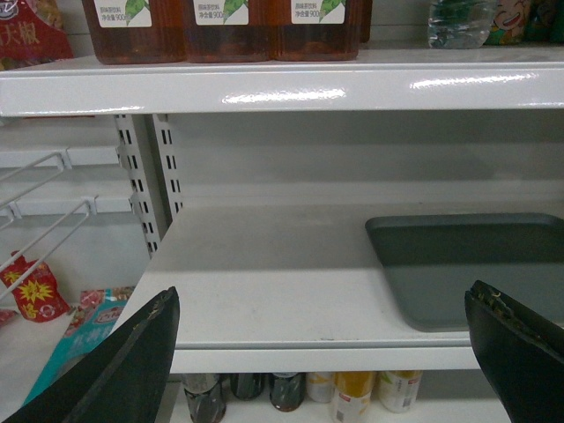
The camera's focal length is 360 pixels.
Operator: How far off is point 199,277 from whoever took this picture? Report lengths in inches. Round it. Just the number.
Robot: 20
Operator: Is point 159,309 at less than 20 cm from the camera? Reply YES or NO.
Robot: YES
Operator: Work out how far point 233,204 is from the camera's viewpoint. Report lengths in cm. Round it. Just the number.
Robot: 69
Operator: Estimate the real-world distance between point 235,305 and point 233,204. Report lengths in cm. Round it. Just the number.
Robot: 27
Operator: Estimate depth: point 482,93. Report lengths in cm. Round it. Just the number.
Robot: 24
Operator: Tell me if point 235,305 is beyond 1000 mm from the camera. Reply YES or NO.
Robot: NO
